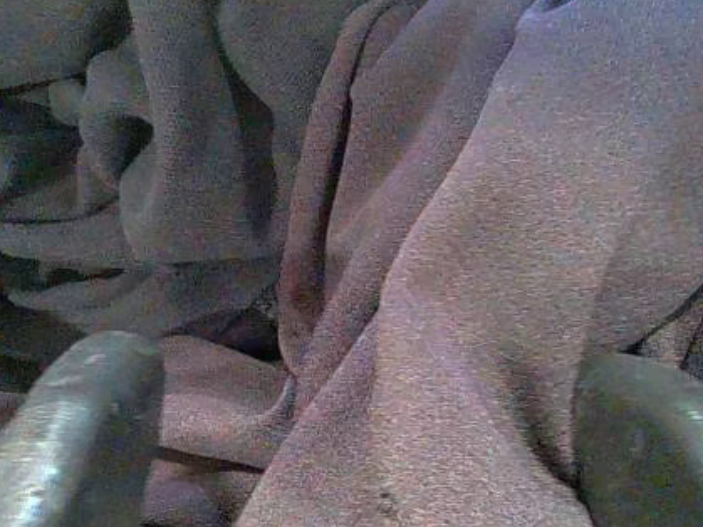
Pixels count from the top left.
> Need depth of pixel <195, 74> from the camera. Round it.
about 14 cm
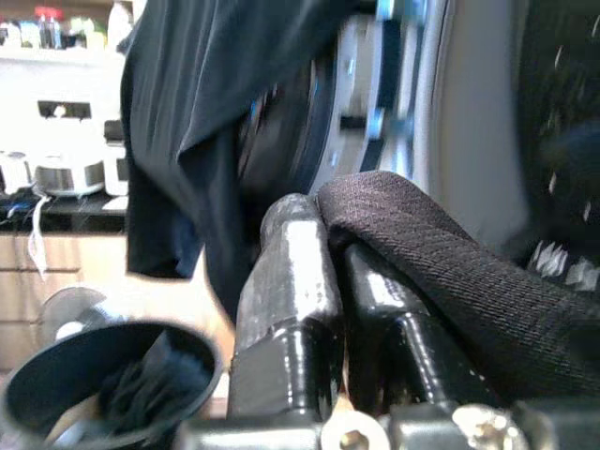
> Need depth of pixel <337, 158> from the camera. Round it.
about 31 cm
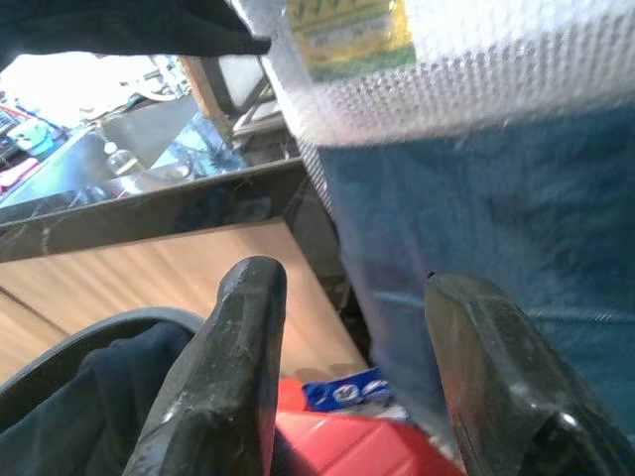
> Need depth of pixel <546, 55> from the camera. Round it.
about 25 cm
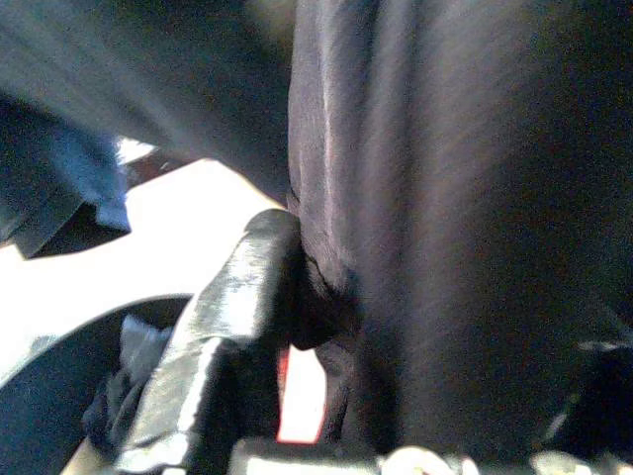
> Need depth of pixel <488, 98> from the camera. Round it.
about 6 cm
